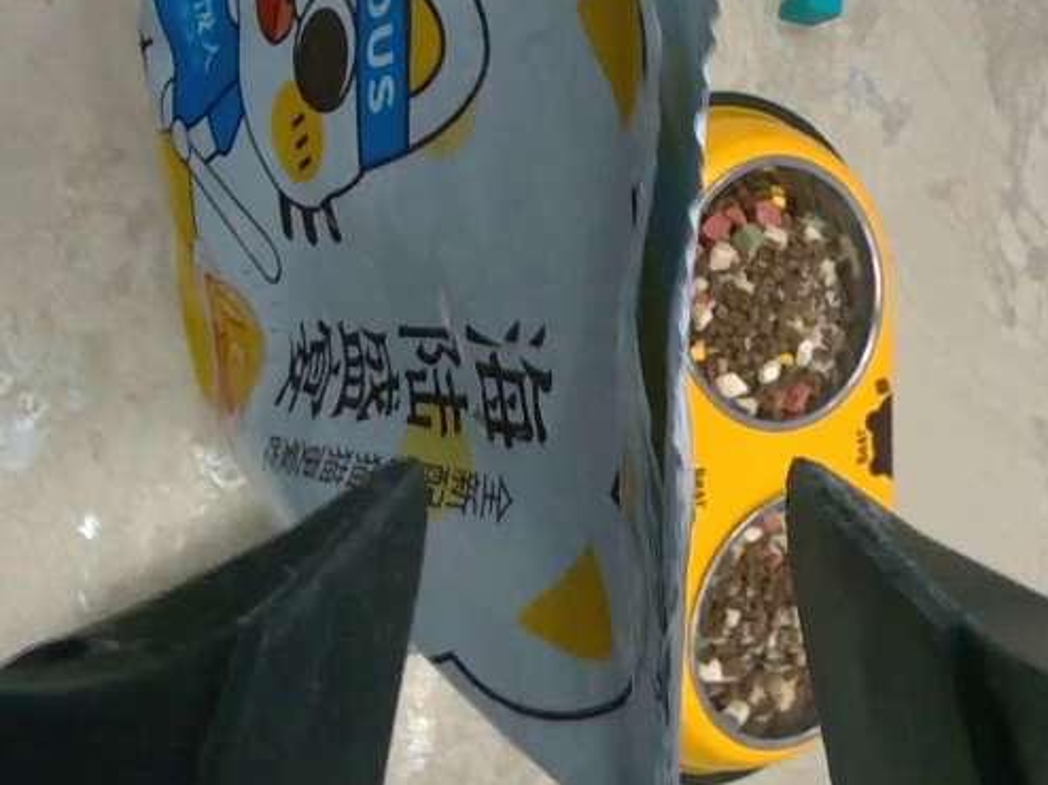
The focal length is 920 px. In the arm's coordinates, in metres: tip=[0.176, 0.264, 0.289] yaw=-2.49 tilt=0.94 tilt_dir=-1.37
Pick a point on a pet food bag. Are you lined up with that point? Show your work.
Pet food bag: pixel (404, 43)
Spot straight below the gripper: (533, 508)
Offset right in the image ≈ -0.014 m
Offset up in the image ≈ 0.092 m
Image right, in the arm's axes = (cos(yaw), sin(yaw)) = (cos(-2.49), sin(-2.49)) = (-0.795, -0.606)
Image up, in the arm's axes = (-sin(yaw), cos(yaw)) = (0.606, -0.795)
Move = offset right × image right + offset up × image up = -0.014 × (-0.795, -0.606) + 0.092 × (0.606, -0.795) = (0.067, -0.065) m
Goal = tip + move = (0.176, 0.264) + (0.067, -0.065) = (0.243, 0.199) m
Length of the move = √(0.067² + (-0.065)²) = 0.093 m
Lined up (within 0.02 m)? 0.093 ≥ 0.02, so no
